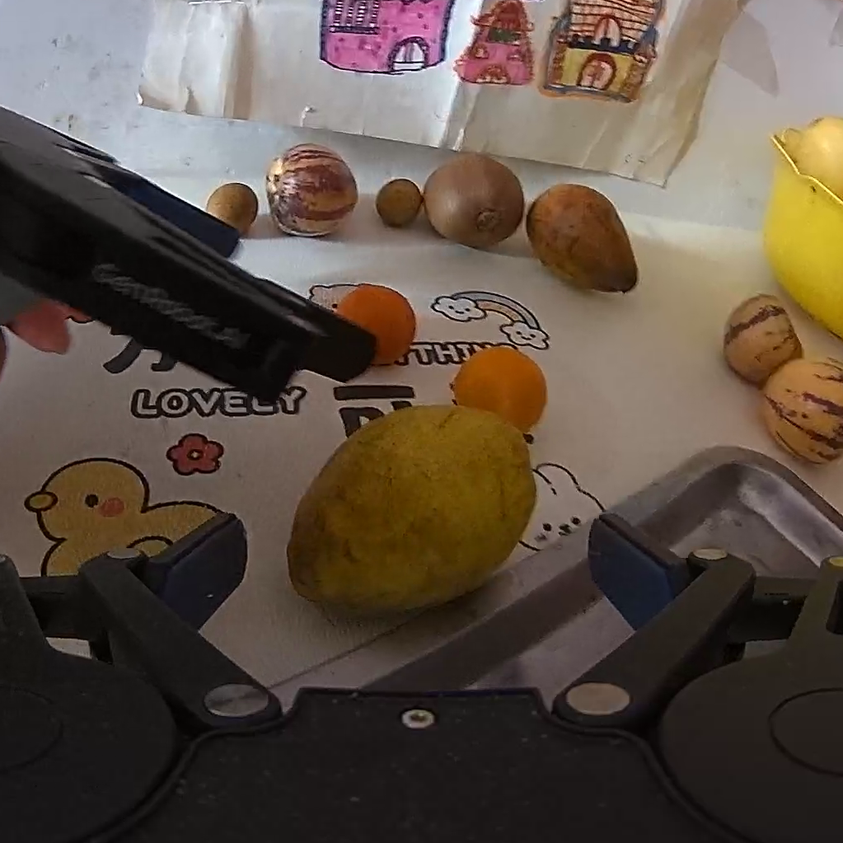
The yellow fruit at [422, 503] is roughly 6.7 centimetres across.
In camera coordinates, the yellow fruit at [422, 503] has a depth of 15.6 centimetres.
The real-world distance between the yellow fruit at [422, 503] and the metal tray at [536, 626] is approximately 6.6 centimetres.
